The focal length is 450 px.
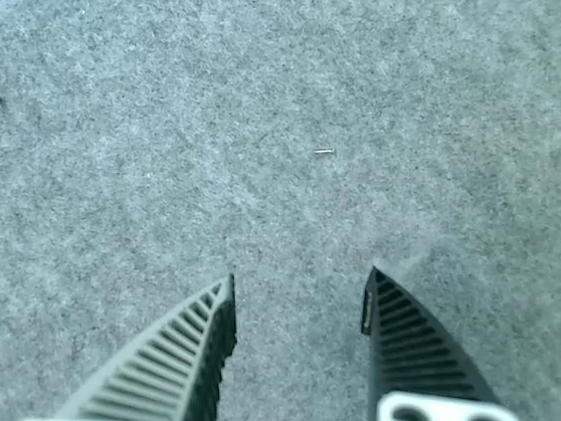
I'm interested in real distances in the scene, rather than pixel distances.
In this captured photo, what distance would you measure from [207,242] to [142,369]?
0.389ft

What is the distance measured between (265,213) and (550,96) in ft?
0.50

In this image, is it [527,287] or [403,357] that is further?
[527,287]

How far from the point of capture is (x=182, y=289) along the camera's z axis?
0.20m

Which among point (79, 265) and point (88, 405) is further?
point (79, 265)

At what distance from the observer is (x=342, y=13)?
22.6 centimetres

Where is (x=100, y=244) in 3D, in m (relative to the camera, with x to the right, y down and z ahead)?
(-0.082, 0.016, 0.207)

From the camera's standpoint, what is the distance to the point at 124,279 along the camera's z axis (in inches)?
8.05

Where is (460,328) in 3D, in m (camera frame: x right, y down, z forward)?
(0.081, 0.054, 0.204)

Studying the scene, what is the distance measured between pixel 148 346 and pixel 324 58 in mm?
171

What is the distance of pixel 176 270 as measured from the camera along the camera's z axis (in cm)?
20.6

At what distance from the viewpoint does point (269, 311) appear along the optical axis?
0.667ft

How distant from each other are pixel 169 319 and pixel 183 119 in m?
0.13

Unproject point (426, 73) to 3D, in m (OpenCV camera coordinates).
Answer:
(0.072, -0.068, 0.221)

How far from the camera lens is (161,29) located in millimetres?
223

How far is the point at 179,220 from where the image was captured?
209 mm

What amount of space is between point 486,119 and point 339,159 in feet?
0.24

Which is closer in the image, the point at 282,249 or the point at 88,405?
the point at 88,405

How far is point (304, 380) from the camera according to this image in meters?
0.20

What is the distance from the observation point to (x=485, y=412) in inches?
2.94

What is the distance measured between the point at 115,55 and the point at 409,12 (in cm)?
14.8
